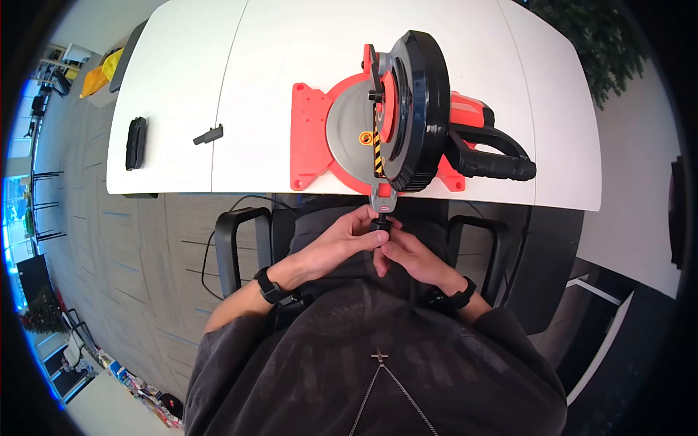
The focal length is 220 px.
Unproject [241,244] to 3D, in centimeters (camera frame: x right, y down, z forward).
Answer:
(-59.3, 18.0, 117.0)

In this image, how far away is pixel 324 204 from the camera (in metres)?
0.45

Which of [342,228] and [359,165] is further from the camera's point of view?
[342,228]

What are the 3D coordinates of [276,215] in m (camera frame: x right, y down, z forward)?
(-0.180, 0.006, 0.563)

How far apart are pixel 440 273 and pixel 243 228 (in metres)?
1.11

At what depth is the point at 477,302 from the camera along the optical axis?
326 millimetres

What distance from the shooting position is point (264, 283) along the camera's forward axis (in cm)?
31.8

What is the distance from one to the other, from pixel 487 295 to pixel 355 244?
328mm

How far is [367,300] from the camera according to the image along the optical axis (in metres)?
0.35

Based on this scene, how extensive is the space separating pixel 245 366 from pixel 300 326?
0.10 meters

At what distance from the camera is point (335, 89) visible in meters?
0.28

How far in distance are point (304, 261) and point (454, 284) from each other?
24.1 cm

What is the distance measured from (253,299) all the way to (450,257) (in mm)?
507

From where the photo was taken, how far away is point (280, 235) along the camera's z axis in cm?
56.5

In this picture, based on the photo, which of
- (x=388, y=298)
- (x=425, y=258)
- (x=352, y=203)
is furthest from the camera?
(x=352, y=203)

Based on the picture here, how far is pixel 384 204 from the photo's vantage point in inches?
11.69

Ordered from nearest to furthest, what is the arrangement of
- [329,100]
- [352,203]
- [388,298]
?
[329,100], [388,298], [352,203]

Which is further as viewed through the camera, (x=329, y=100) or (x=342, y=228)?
(x=342, y=228)

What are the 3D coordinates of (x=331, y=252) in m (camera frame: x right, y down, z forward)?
(-0.019, 0.054, 0.296)

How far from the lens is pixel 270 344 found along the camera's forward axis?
0.27m

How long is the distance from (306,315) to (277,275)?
0.243 ft

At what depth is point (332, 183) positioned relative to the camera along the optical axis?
1.074 ft

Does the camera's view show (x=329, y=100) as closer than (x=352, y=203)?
Yes
